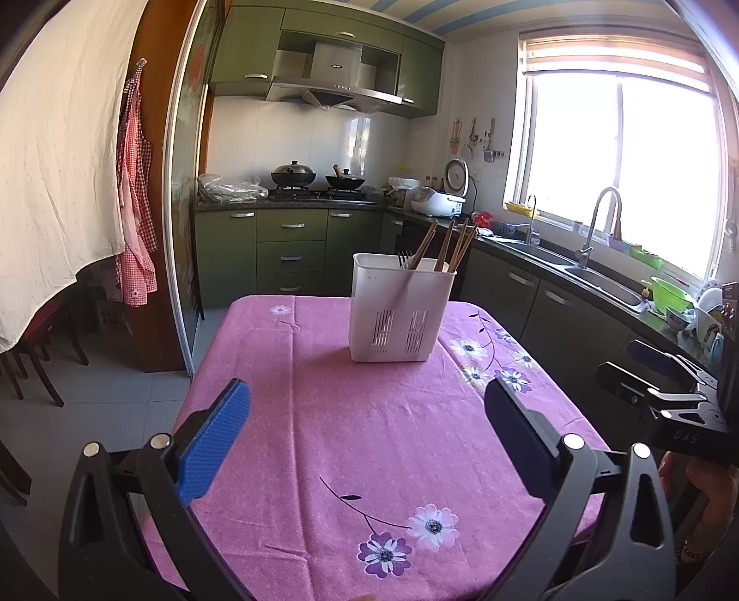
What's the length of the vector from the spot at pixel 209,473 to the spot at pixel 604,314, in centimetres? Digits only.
99.6

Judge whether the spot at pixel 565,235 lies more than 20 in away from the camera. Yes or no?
yes

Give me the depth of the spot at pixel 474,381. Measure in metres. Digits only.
0.414

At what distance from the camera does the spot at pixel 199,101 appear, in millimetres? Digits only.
1181

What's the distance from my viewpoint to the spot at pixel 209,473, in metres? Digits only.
0.072

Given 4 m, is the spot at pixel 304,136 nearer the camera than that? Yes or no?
yes

